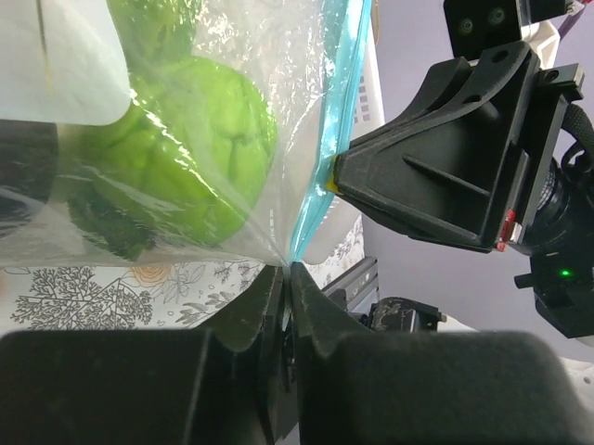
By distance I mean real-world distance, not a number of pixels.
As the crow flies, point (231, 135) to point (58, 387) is 0.094 metres.
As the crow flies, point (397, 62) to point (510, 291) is 0.459 metres.
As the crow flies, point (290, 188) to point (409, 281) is 0.643 metres.
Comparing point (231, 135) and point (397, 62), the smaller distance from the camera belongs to point (231, 135).
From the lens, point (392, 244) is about 0.719 metres away.
